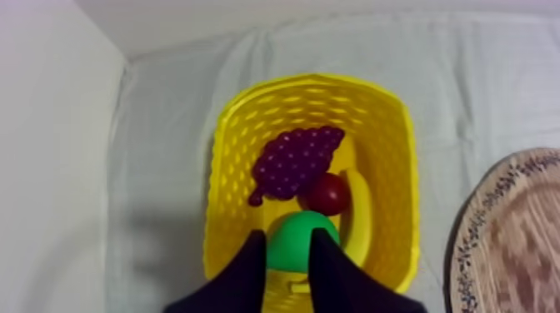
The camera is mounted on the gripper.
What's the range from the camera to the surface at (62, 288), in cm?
Looks like 32.3 centimetres.

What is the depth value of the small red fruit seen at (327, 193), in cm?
Around 34.5 centimetres.

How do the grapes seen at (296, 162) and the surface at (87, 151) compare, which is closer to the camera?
Closer: the grapes seen at (296, 162)

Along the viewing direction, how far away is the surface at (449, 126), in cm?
Approximately 38.0 centimetres.

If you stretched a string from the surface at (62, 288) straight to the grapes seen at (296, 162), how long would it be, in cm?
Estimated: 34.5 centimetres.

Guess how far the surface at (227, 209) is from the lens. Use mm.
Roughly 322 millimetres.

